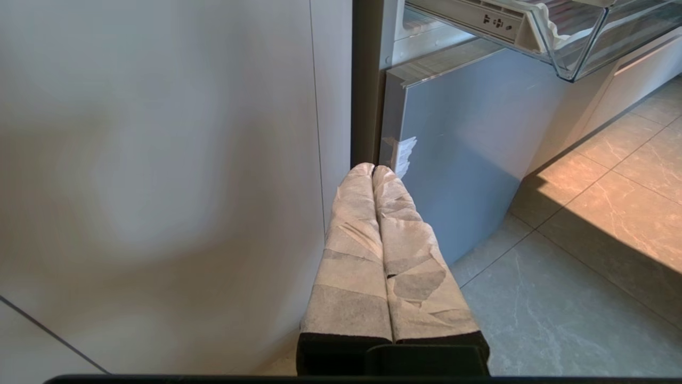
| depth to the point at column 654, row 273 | 118.0 cm |
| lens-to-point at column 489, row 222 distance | 116.0 cm |
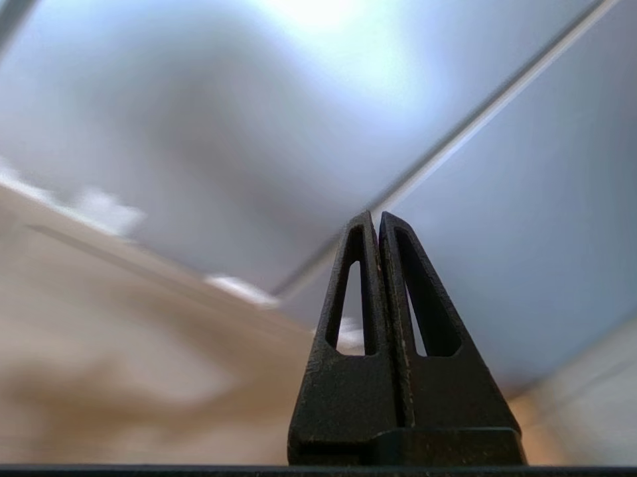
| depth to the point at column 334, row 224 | 53.6 cm |
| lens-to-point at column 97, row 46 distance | 35.6 cm |
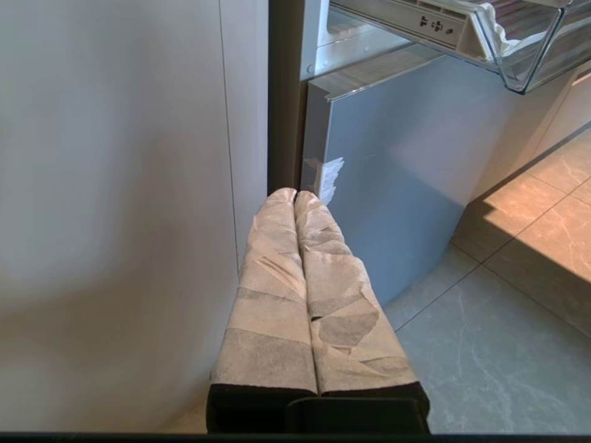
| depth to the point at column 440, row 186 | 93.2 cm |
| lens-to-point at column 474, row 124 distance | 85.5 cm |
